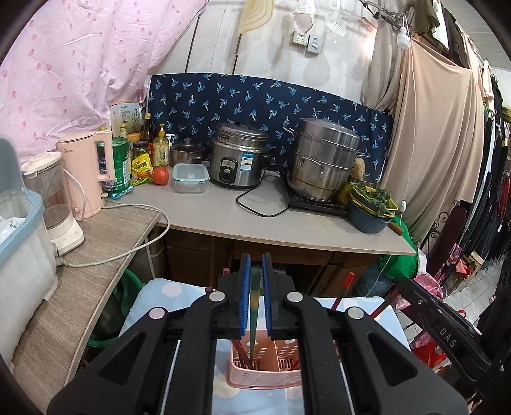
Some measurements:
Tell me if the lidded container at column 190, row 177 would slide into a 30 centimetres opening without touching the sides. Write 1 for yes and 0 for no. 1
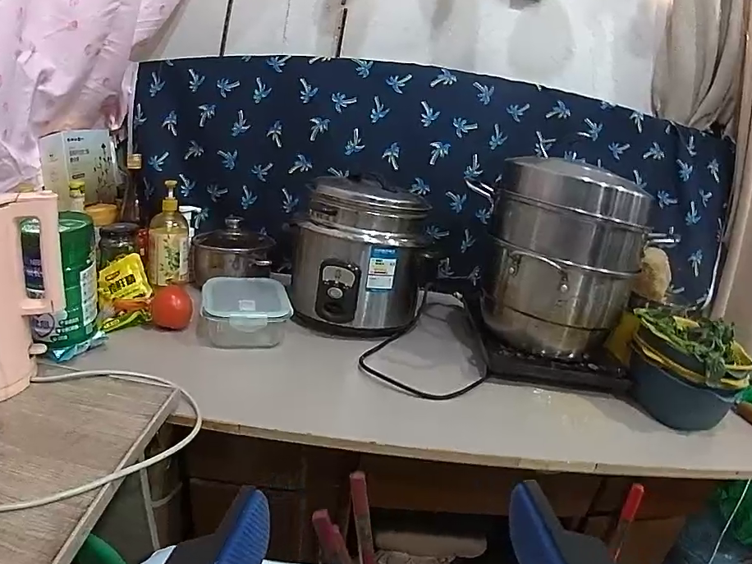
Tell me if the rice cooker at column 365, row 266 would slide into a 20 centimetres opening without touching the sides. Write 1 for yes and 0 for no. 0
